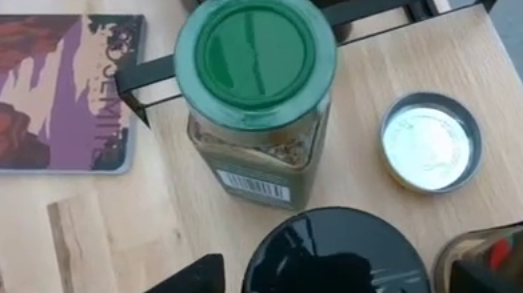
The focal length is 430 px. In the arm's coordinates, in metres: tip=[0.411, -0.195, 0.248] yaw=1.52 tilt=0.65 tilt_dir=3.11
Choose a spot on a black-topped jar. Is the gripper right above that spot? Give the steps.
Black-topped jar: at (334, 288)
Spot straight below the gripper: (342, 277)
Offset right in the image ≈ -0.003 m
Offset up in the image ≈ -0.003 m
Image right, in the arm's axes = (cos(yaw), sin(yaw)) = (cos(1.52), sin(1.52)) = (0.051, 0.999)
Image up, in the arm's axes = (-sin(yaw), cos(yaw)) = (-0.999, 0.051)
Move = offset right · image right + offset up · image up = -0.003 · (0.051, 0.999) + (-0.003) · (-0.999, 0.051) = (0.003, -0.003) m
New position = tip + move = (0.411, -0.195) + (0.003, -0.003) = (0.414, -0.198) m
Length of the move = √(0.003² + (-0.003)²) = 0.004 m
Lined up (within 0.02 m)? 0.004 < 0.02, so yes
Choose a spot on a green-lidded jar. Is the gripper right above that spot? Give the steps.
Green-lidded jar: at (254, 57)
Spot straight below the gripper: (342, 277)
Offset right in the image ≈ -0.023 m
Offset up in the image ≈ 0.058 m
Image right, in the arm's axes = (cos(yaw), sin(yaw)) = (cos(1.52), sin(1.52)) = (0.051, 0.999)
Image up, in the arm's axes = (-sin(yaw), cos(yaw)) = (-0.999, 0.051)
Move = offset right · image right + offset up · image up = -0.023 · (0.051, 0.999) + 0.058 · (-0.999, 0.051) = (-0.059, -0.020) m
New position = tip + move = (0.411, -0.195) + (-0.059, -0.020) = (0.352, -0.215) m
Length of the move = √((-0.059)² + (-0.020)²) = 0.062 m
Lined up (within 0.02 m)? 0.062 ≥ 0.02, so no
